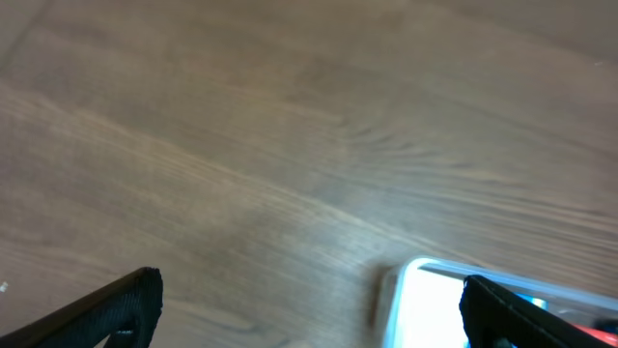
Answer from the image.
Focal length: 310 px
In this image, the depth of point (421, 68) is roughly forty-seven centimetres.
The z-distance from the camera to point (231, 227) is thirty-nine centimetres.
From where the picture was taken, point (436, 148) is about forty-three centimetres away.
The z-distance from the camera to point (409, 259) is thirty-nine centimetres.
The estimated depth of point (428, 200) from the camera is forty-one centimetres.
